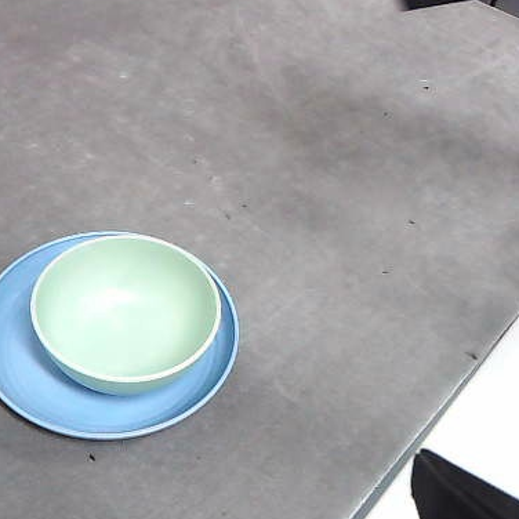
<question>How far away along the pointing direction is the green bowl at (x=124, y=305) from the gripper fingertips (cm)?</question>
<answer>38.4 centimetres</answer>
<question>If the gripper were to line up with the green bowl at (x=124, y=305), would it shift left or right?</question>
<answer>left</answer>
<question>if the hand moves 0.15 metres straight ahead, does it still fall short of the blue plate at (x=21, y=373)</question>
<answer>yes</answer>
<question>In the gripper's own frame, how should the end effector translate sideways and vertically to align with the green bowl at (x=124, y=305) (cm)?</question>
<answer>left by 4.9 centimetres, down by 10.0 centimetres</answer>
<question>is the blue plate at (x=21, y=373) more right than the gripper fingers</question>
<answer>no</answer>
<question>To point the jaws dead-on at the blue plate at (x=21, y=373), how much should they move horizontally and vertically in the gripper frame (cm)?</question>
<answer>left by 12.2 centimetres, down by 13.2 centimetres</answer>
